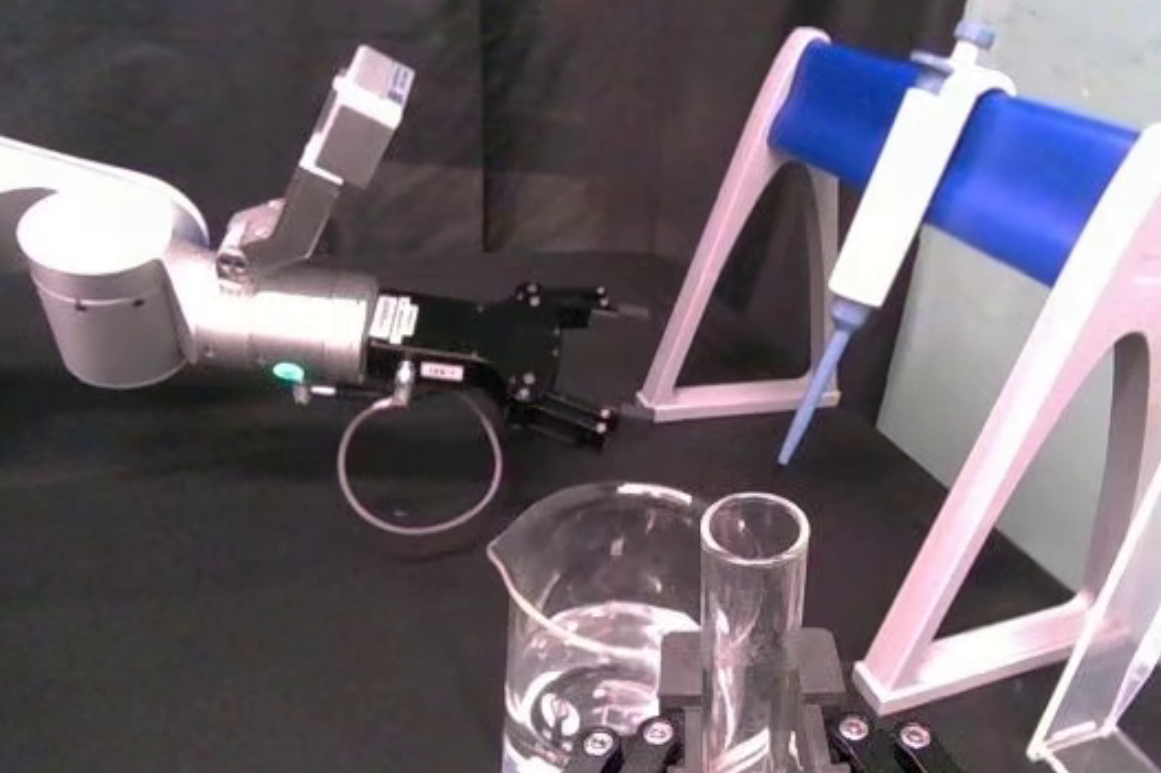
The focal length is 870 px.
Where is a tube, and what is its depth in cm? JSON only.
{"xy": [754, 531], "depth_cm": 14.1}
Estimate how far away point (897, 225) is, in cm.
41.9
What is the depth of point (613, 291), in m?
0.835
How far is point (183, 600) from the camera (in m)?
0.416
